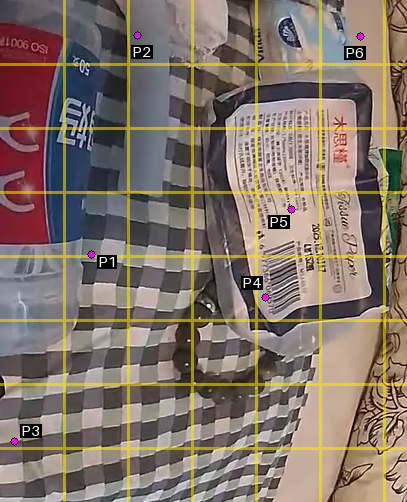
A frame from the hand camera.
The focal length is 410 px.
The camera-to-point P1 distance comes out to 157 millimeters.
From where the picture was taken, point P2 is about 139 millimeters away.
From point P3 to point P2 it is 163 millimeters.
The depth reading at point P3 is 134 millimeters.
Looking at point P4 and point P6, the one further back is point P6.
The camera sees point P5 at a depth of 188 millimeters.
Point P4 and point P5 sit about 42 millimeters from each other.
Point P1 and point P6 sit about 277 millimeters from each other.
